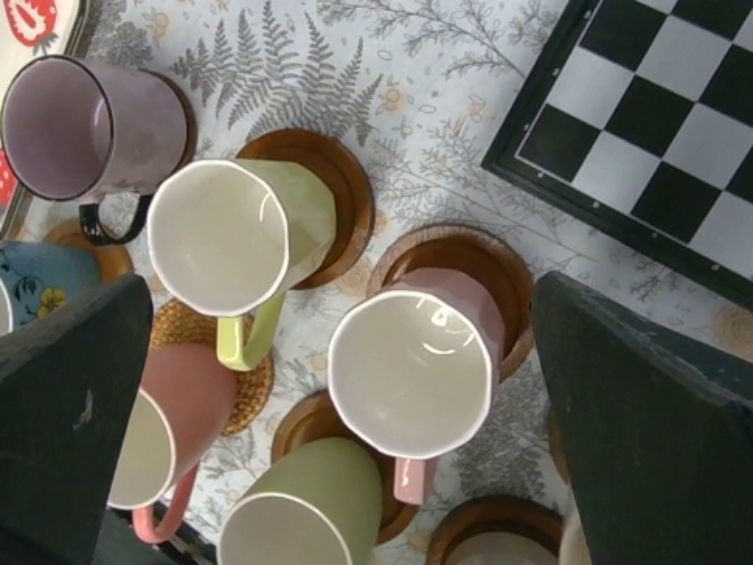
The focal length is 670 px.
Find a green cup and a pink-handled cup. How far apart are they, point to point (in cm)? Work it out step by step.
Green cup: at (312, 499), depth: about 36.3 cm
Pink-handled cup: at (418, 339), depth: about 38.6 cm
Gap in the image plane: about 10.1 cm
Depth gap = 38.6 - 36.3 = 2.3 cm
Distance = sqrt(gap in the image plane^2 + depth gap^2) = sqrt(10.1^2 + 2.3^2) = 10.4 cm
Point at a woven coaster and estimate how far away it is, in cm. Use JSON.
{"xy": [180, 325], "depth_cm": 49.6}
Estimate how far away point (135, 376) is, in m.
0.138
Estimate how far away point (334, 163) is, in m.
0.443
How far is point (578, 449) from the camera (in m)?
0.120
